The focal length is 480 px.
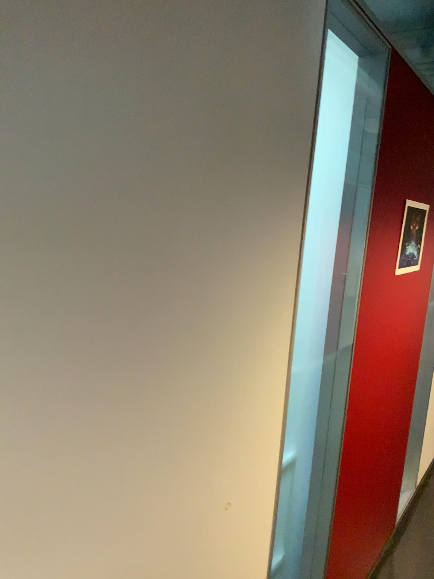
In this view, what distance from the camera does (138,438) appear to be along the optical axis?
73cm

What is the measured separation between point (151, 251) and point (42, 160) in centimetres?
21

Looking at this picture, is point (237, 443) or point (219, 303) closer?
point (219, 303)

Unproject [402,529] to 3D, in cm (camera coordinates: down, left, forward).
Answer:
(134, -102, 263)

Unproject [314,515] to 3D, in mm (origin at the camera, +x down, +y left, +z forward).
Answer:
(777, -328, 1611)

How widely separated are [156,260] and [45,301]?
0.63 feet

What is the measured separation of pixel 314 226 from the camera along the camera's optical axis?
151 cm

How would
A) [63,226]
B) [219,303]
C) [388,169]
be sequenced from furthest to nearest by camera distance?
[388,169]
[219,303]
[63,226]

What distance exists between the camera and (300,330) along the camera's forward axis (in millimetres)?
1530

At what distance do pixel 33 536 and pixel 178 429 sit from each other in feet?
0.91

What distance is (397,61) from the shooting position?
5.02ft

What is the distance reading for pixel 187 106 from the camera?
0.71 meters

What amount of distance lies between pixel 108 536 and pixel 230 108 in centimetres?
69

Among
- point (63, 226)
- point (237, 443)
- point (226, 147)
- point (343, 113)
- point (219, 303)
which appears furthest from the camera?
point (343, 113)

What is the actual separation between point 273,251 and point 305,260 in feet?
1.73

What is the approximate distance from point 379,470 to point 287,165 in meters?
1.68

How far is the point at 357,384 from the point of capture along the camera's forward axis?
5.37 ft

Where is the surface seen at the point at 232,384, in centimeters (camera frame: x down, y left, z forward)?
(20, -3, 94)

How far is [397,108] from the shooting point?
157 centimetres

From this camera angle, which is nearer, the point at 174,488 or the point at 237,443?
the point at 174,488

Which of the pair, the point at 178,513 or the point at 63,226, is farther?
the point at 178,513

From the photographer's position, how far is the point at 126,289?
0.66 metres

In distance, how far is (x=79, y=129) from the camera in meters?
0.56
